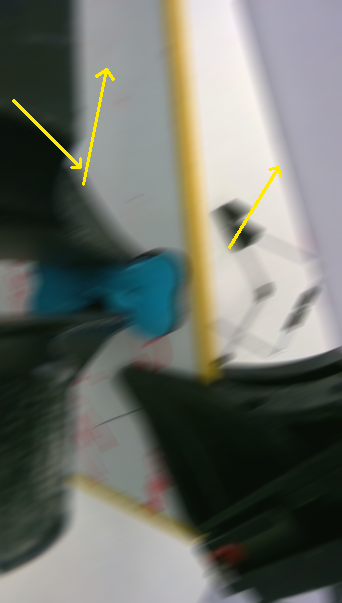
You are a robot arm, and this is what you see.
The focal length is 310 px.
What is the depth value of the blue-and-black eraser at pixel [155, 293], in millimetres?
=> In camera coordinates, the blue-and-black eraser at pixel [155, 293] has a depth of 125 millimetres.
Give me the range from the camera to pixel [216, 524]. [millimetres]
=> In camera coordinates, pixel [216, 524] has a depth of 118 millimetres.
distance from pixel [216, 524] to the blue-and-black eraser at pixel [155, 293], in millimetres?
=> Taking depth into account, pixel [216, 524] and the blue-and-black eraser at pixel [155, 293] are 92 millimetres apart.
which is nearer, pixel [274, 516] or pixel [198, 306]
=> Measured from the camera, the closer of pixel [274, 516] and pixel [198, 306] is pixel [274, 516].
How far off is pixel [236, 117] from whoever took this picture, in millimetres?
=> The camera sees pixel [236, 117] at a depth of 457 millimetres.
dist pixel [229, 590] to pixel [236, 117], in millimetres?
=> Measured in 3D, the distance from pixel [229, 590] to pixel [236, 117] is 518 millimetres.
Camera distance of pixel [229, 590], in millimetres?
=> Pixel [229, 590] sits 114 millimetres from the camera.
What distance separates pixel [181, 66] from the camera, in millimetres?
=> In this image, the depth of pixel [181, 66] is roughly 127 millimetres.
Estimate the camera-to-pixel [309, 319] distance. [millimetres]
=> Pixel [309, 319] sits 624 millimetres from the camera.
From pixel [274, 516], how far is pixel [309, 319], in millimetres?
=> The direct distance between pixel [274, 516] and pixel [309, 319] works out to 579 millimetres.
